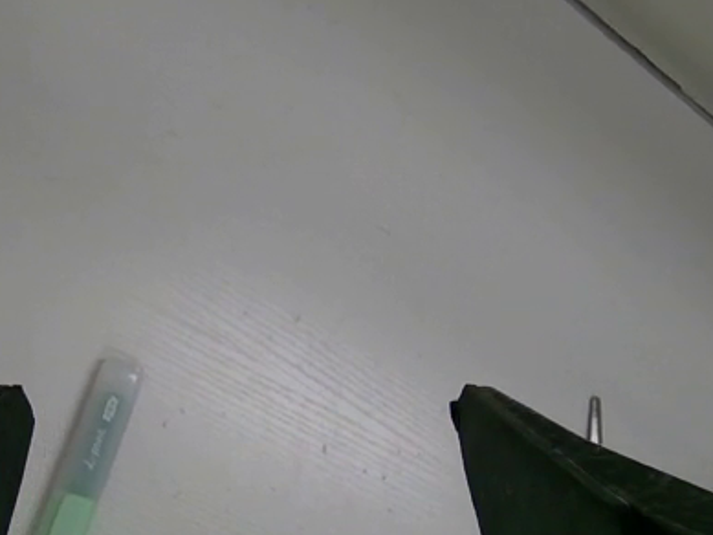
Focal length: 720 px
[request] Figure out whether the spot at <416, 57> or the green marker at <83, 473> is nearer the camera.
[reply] the green marker at <83, 473>
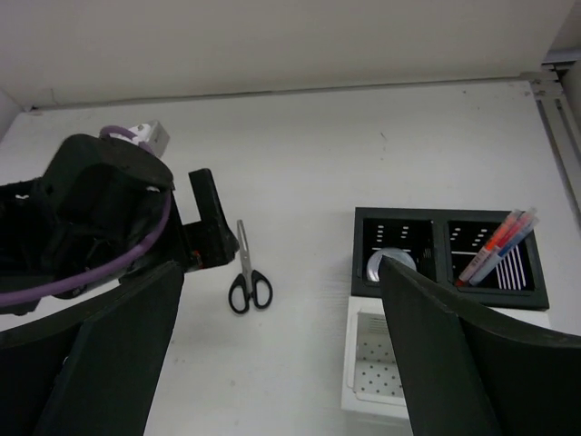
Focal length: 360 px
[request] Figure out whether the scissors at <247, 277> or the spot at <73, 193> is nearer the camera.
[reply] the spot at <73, 193>
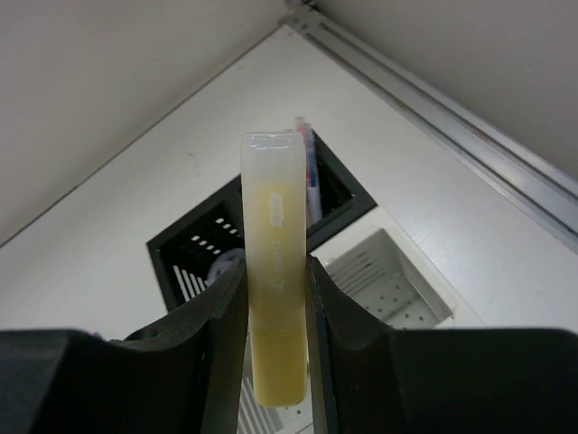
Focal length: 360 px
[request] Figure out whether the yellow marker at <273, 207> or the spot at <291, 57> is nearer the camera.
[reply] the yellow marker at <273, 207>
